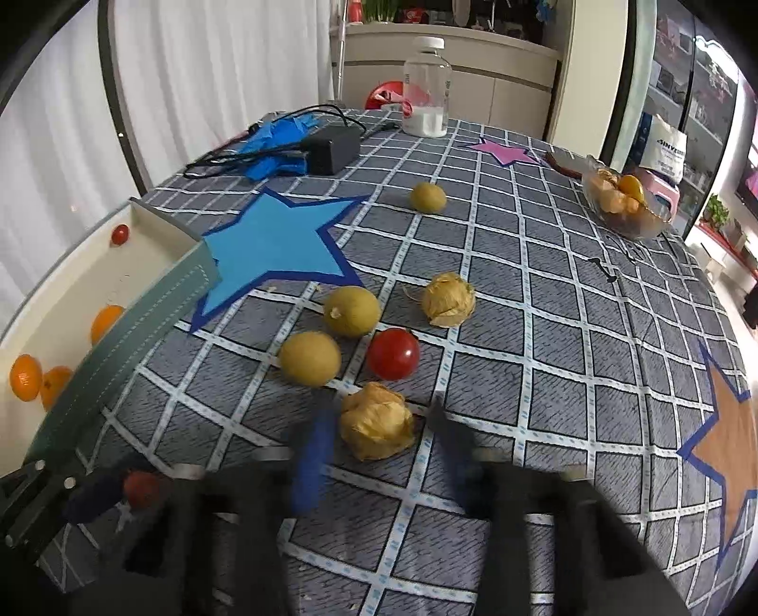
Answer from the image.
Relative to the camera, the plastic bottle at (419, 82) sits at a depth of 29.4 centimeters.
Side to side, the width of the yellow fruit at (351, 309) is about 2.7 centimeters.
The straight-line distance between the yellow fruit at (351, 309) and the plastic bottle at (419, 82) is 36.5 centimeters.
